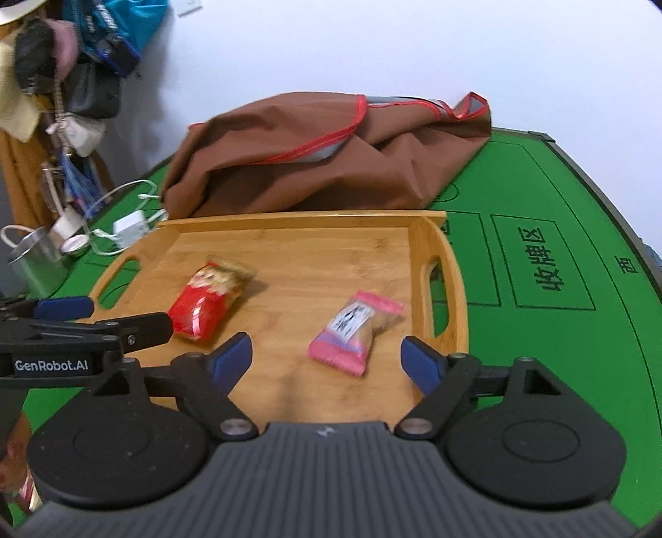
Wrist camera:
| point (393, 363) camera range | 21.3 centimeters. |
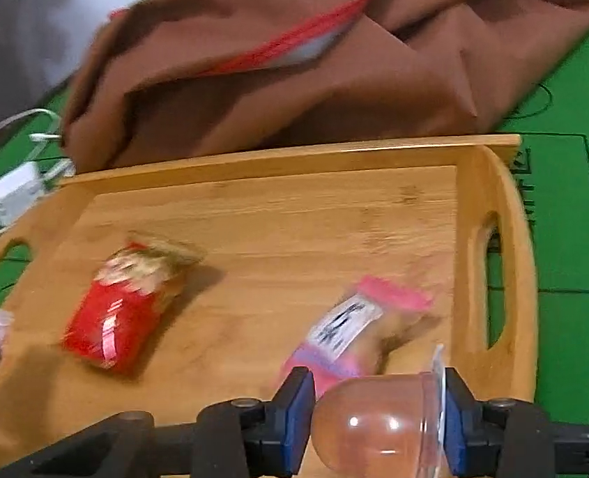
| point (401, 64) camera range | 31.2 centimeters. |
